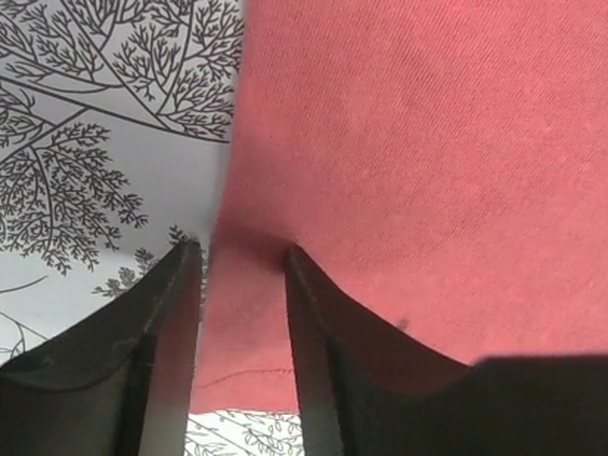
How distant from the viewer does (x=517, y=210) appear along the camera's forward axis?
0.479 feet

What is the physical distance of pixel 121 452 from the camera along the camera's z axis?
6.1 centimetres

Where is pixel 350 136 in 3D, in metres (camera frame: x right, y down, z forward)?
(0.010, -0.020, 0.128)

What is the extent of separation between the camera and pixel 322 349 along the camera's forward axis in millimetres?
87

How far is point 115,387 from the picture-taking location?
6.2 cm

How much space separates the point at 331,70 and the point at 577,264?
0.293 ft

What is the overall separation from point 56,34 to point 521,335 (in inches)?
5.89

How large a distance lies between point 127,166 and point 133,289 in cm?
3.7

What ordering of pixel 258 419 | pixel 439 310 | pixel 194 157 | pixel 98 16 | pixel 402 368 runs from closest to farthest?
pixel 402 368, pixel 98 16, pixel 194 157, pixel 439 310, pixel 258 419

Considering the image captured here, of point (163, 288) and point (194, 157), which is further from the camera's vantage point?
point (194, 157)

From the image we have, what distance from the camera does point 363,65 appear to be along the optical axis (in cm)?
11.7

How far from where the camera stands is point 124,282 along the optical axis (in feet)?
0.505

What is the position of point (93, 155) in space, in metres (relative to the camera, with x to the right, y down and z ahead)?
(-0.048, -0.017, 0.128)

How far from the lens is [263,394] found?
0.612 ft

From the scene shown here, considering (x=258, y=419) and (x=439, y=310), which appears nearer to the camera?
(x=439, y=310)

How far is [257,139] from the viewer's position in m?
0.127

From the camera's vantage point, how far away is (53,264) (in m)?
0.148

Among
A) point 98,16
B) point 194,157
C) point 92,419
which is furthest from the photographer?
point 194,157

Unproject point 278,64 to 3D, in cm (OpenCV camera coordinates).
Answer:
(-0.5, -3.3, 11.6)

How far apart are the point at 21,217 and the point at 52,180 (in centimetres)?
1.5

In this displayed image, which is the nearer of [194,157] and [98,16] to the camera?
[98,16]

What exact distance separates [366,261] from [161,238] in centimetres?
5.3

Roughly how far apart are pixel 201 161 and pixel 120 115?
21 millimetres
